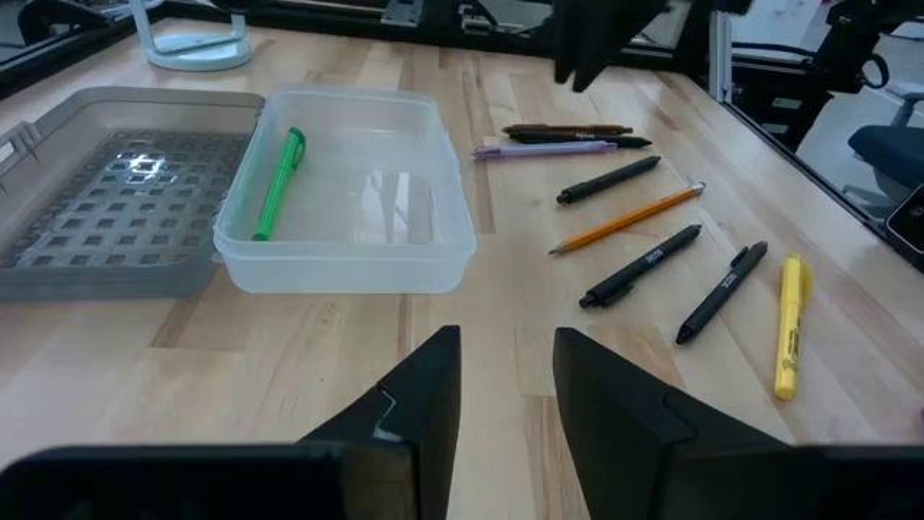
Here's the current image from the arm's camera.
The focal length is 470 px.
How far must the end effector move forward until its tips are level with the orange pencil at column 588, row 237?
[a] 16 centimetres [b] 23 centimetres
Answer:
b
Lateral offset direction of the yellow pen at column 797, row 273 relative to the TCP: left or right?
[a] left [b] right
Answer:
b
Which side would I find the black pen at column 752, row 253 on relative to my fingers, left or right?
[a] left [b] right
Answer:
b
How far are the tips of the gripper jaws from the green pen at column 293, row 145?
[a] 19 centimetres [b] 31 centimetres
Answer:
b
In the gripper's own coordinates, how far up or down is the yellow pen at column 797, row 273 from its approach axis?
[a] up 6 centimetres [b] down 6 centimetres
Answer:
b
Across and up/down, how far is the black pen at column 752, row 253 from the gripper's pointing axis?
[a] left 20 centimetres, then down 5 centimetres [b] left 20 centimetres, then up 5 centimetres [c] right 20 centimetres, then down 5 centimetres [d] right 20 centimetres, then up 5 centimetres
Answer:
c
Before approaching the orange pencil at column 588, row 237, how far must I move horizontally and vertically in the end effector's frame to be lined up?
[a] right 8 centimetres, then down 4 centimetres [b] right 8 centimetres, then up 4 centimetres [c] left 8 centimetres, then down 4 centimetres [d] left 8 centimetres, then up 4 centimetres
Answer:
a
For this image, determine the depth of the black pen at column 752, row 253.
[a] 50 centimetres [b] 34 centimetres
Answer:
b
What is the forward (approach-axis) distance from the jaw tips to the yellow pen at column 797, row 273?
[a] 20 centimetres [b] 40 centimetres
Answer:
a
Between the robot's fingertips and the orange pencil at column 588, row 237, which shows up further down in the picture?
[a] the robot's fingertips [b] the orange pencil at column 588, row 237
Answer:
a
